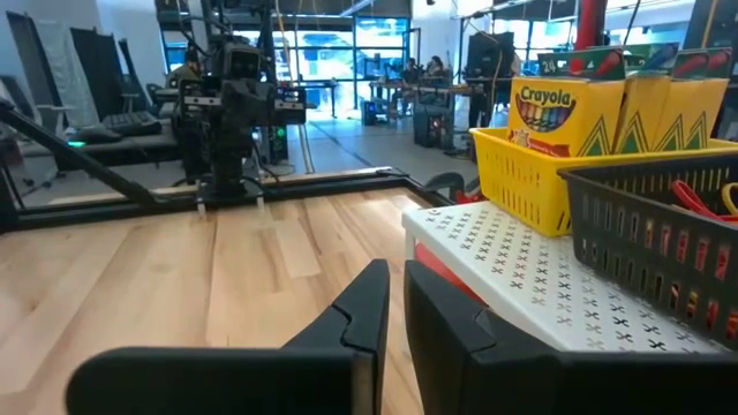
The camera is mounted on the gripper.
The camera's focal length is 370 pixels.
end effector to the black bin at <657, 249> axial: 1.9 in
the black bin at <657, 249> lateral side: right
